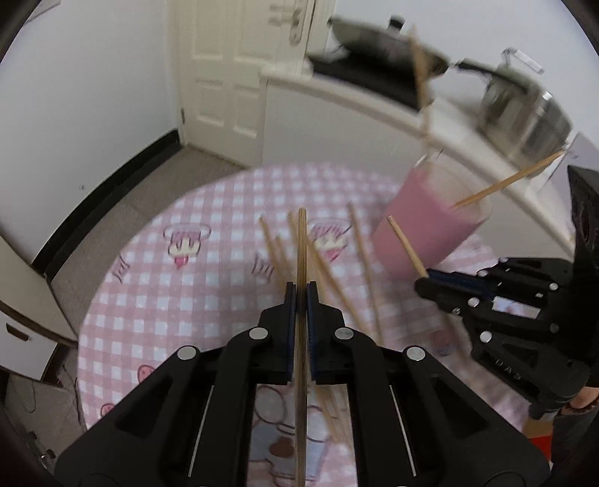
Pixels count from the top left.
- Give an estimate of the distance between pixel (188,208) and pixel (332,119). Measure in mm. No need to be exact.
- Approx. 324 millimetres
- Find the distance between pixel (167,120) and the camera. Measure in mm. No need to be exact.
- Approx. 1263 millimetres
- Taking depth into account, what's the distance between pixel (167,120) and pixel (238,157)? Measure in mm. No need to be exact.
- Approx. 615 millimetres
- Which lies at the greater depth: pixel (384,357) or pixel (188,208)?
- Pixel (188,208)
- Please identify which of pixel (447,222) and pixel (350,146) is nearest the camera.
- Pixel (447,222)
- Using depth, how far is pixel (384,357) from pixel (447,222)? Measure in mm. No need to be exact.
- Approx. 125 millimetres
